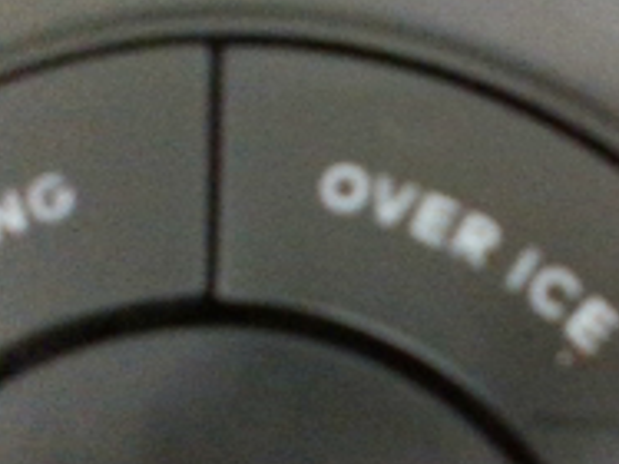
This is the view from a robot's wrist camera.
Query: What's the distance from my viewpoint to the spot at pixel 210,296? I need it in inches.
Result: 2.0 in.
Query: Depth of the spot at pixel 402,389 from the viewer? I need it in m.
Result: 0.047 m.
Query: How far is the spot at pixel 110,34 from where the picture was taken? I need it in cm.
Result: 5.3 cm.
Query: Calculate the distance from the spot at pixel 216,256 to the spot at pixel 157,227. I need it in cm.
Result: 0.3 cm.
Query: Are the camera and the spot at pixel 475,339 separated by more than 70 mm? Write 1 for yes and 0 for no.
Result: 0
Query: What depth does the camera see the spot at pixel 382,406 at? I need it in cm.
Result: 4.7 cm.
